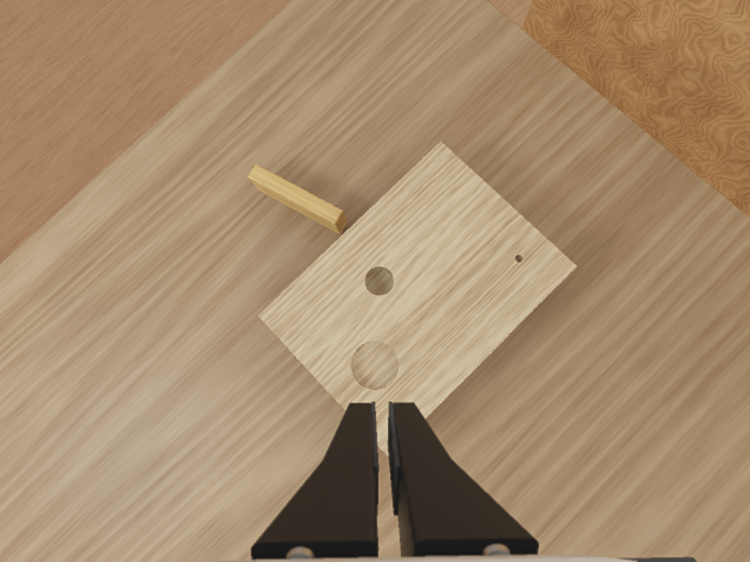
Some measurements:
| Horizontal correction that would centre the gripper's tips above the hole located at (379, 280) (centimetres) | 6.3 cm |
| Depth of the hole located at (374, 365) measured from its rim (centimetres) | 0.6 cm |
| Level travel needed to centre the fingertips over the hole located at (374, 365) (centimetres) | 1.8 cm |
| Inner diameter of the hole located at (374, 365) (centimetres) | 2.6 cm |
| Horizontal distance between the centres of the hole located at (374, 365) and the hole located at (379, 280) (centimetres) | 4.7 cm |
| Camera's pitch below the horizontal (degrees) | 80 deg |
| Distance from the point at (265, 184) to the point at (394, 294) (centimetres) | 11.1 cm |
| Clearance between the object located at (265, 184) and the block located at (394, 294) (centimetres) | 1.3 cm |
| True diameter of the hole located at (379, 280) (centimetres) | 1.7 cm |
